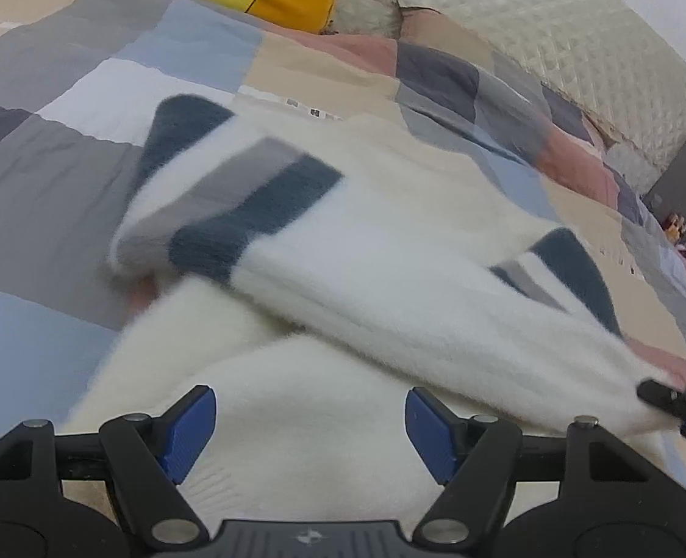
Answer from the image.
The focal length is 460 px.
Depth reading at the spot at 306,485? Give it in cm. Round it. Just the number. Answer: 19
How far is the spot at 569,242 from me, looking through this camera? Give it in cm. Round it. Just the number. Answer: 47
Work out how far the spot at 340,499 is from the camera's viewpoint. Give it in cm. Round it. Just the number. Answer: 19
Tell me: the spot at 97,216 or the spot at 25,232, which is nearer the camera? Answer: spot at 25,232
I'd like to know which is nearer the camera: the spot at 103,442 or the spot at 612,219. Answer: spot at 103,442
